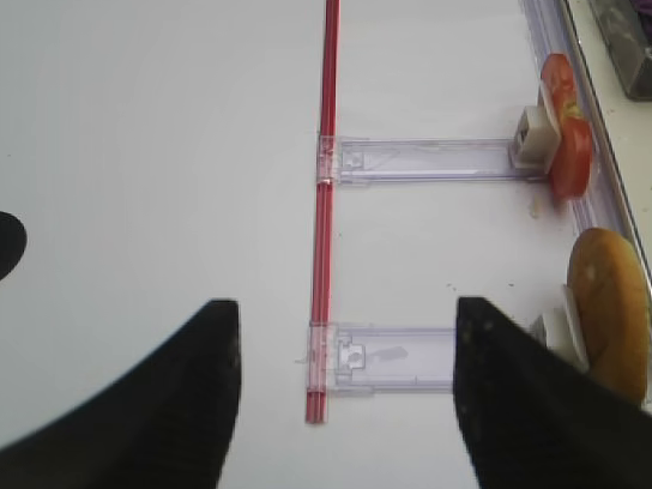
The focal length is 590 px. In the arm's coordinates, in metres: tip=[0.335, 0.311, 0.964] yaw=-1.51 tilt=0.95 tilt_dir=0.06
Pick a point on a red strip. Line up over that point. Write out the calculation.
Red strip: pixel (323, 237)
Where the gripper would land: (345, 485)
Error right in the image ≈ -0.012 m
Error up in the image ≈ 0.144 m
Image right, in the arm's axes = (cos(yaw), sin(yaw)) = (cos(-1.51), sin(-1.51)) = (0.061, -0.998)
Image up, in the arm's axes = (-sin(yaw), cos(yaw)) = (0.998, 0.061)
Move = error right × image right + error up × image up = -0.012 × (0.061, -0.998) + 0.144 × (0.998, 0.061) = (0.143, 0.021) m
Target = tip + move = (0.335, 0.311) + (0.143, 0.021) = (0.478, 0.332) m
Length of the move = √(0.143² + 0.021²) = 0.145 m
Already lined up (within 0.02 m)? 0.145 ≥ 0.02, so no
